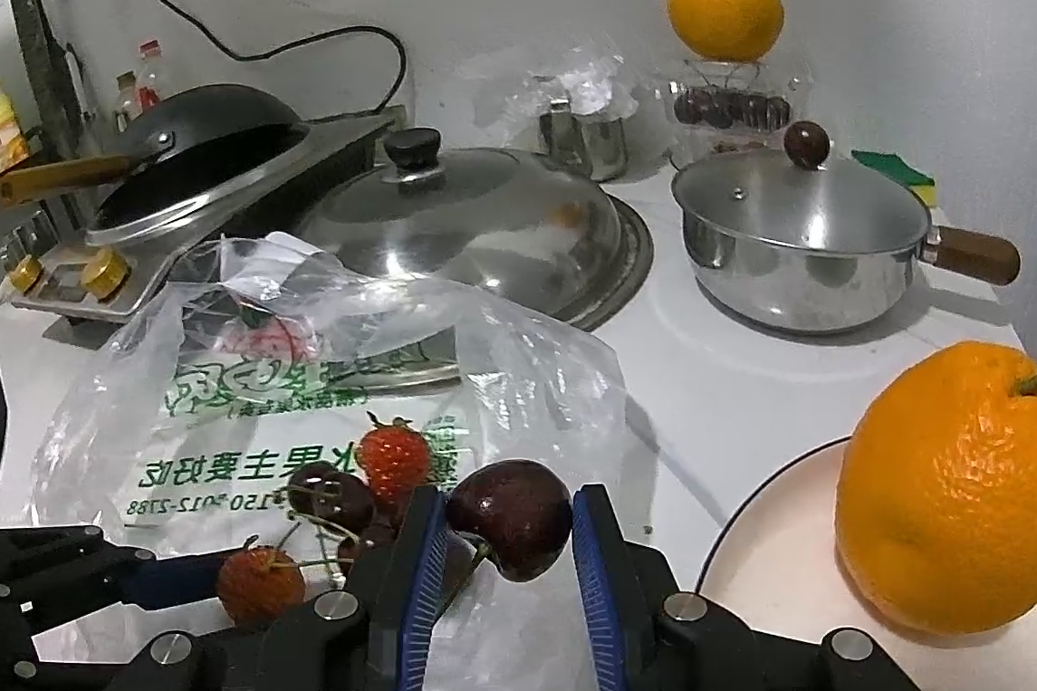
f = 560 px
**Question:** If the black pan at (199, 143) were knocked straight sideways toward the farther of the photo's left and right edges, which edge would it head for, left or right? Answer in JSON.
**Answer:** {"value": "right"}

**Question:** If the image is given a quarter turn clockwise, would the dark cherry at (512, 519) end up below or above the orange at (960, 487)? Answer in JSON.
**Answer:** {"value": "above"}

